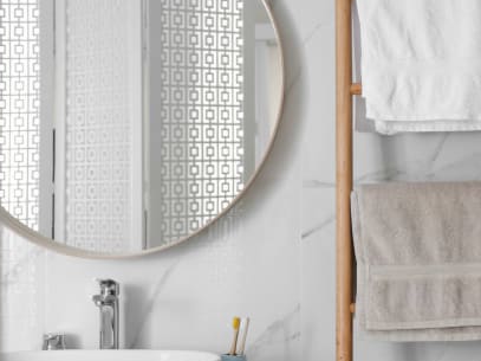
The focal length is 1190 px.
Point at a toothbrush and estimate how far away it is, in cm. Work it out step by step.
Location: (234, 334)
Opposite edges: (232, 354), (236, 317)
Apparent size = √((236 − 232)² + (354 − 317)²) = 37 px
Real size ≈ 7.8 cm
Distance from the camera = focal length × real size / apparent size = 1190 × 7.8 / 37 = 250.9 cm
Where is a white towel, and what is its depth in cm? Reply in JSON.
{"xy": [436, 50], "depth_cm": 250.0}
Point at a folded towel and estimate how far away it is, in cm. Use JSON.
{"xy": [435, 259], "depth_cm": 246.7}
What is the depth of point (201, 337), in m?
2.646
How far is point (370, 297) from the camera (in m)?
2.462
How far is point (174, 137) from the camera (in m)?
2.640
